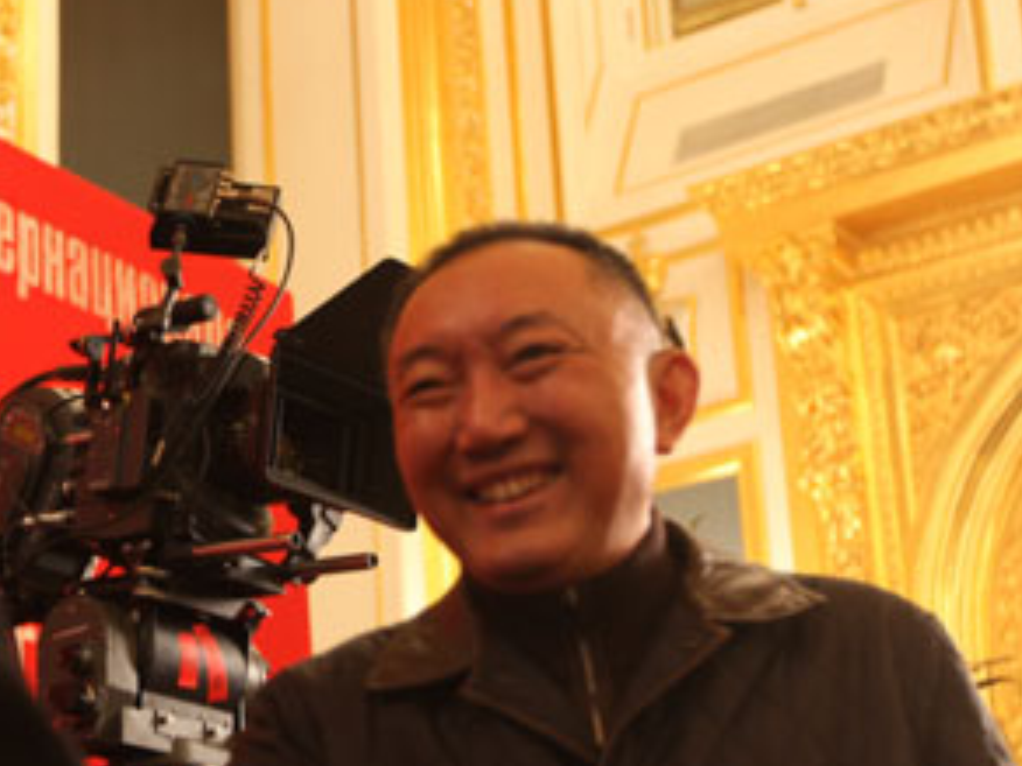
Depth of the video camera near (180,484) from the viewer?
[A] 30.4 ft
[B] 16.8 ft
[C] 9.3 ft
[D] 5.1 ft
Answer: [C]
